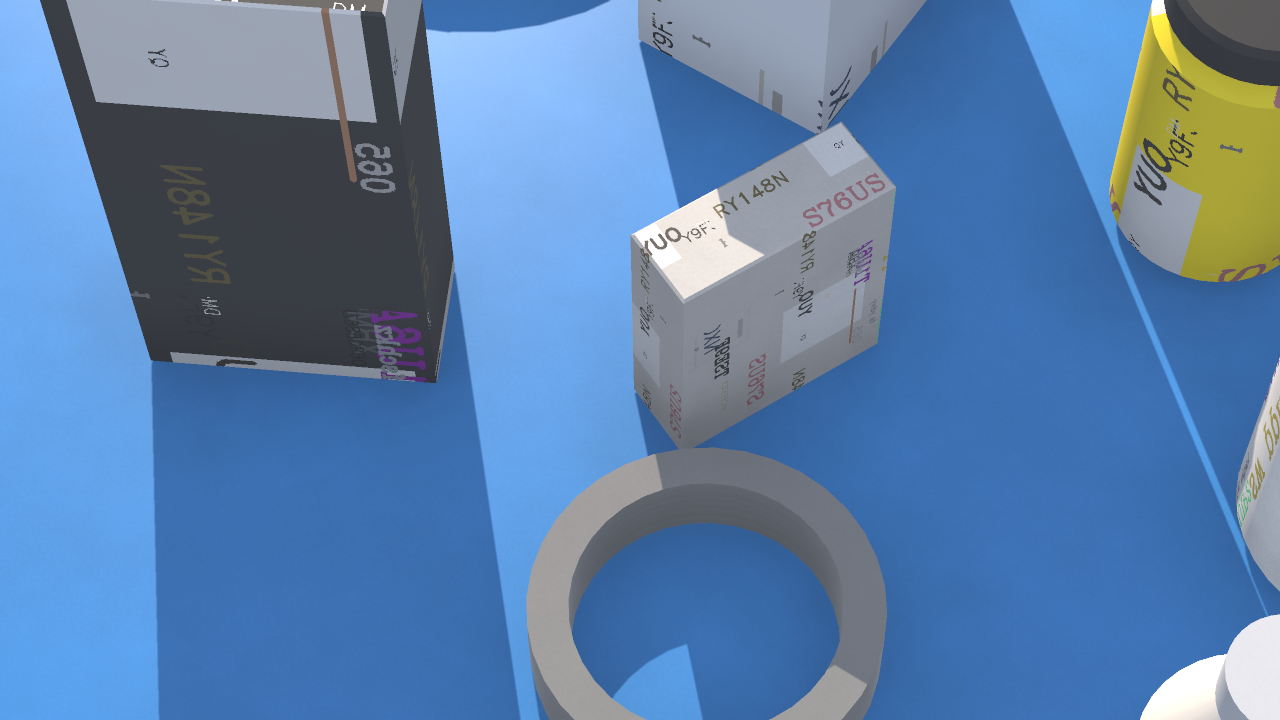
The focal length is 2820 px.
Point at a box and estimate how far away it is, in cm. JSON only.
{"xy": [760, 285], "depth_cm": 77.2}
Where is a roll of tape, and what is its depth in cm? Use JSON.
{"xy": [696, 500], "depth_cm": 80.2}
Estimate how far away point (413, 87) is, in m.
0.744
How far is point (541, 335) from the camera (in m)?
0.848
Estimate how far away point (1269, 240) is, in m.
0.833
